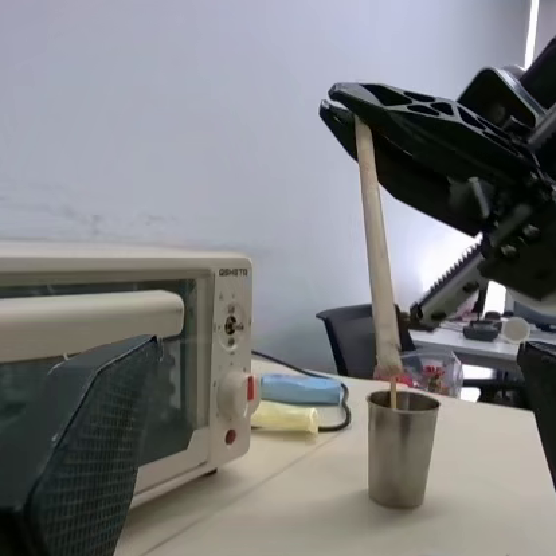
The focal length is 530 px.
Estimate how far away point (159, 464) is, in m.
0.391
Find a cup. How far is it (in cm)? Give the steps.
Location: (402, 433)
Endpoints: (402, 391), (402, 506)
Apparent size = 506 − 391 = 115 px
Actual size ≈ 10.0 cm
Depth = focal length × actual size / apparent size = 530 × 10.0 / 115 = 46.1 cm
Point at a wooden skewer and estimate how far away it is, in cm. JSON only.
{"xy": [383, 281], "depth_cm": 15.4}
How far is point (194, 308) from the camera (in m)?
0.387
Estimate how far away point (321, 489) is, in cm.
46.5
